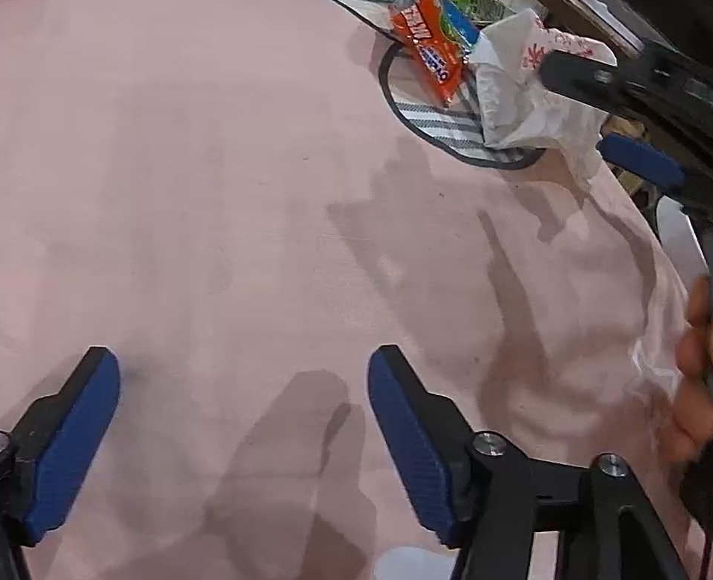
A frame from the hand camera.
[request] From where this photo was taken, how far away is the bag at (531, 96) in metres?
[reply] 0.214
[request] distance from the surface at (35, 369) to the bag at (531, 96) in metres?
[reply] 0.243
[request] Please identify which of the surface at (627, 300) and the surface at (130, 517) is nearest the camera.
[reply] surface at (130, 517)
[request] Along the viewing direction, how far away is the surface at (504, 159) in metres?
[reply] 0.230
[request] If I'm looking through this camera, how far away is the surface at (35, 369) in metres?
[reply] 0.098
